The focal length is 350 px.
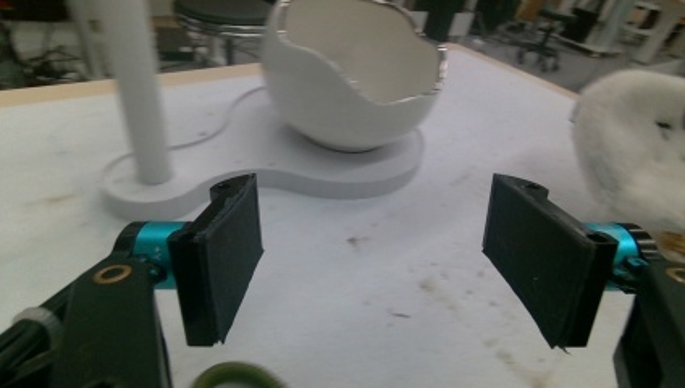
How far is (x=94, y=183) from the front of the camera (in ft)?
0.712

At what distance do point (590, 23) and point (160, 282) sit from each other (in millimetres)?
4674

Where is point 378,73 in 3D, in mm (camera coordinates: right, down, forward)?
(31, -103, 301)

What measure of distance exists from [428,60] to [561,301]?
23.4 cm

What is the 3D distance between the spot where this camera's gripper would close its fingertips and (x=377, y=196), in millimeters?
145

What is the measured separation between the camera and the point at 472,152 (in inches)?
13.27

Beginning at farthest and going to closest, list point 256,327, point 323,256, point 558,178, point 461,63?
point 461,63
point 558,178
point 323,256
point 256,327

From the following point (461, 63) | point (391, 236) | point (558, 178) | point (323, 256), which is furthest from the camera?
point (461, 63)

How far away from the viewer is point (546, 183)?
31.7 cm

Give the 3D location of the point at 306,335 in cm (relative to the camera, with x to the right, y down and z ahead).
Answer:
(-1.7, 6.7, 16.6)

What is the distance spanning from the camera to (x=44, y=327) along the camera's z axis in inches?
2.37

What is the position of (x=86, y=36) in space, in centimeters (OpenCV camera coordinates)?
(-102.5, -63.1, 139.0)

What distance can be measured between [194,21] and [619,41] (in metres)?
4.179

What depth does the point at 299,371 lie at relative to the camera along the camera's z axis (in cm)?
15.3

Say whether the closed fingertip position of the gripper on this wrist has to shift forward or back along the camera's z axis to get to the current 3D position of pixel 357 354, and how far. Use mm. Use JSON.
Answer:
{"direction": "forward", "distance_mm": 49}

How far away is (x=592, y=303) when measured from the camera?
73mm

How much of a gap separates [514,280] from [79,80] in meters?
1.891

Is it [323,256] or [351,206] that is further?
[351,206]

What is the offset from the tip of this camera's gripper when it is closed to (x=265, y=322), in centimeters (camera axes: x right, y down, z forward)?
(-4.6, 5.4, 5.4)

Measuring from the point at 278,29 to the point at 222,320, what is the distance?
7.70 inches

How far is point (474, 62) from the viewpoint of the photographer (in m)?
0.589

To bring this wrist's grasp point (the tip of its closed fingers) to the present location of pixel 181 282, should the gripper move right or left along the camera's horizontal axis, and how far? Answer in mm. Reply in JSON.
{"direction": "left", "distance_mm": 43}

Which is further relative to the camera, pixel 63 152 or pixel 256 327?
pixel 63 152

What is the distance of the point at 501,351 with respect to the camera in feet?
0.583

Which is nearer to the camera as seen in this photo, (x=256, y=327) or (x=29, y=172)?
(x=256, y=327)

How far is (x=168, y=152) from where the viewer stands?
0.682 ft

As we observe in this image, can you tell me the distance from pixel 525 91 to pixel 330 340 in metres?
0.503
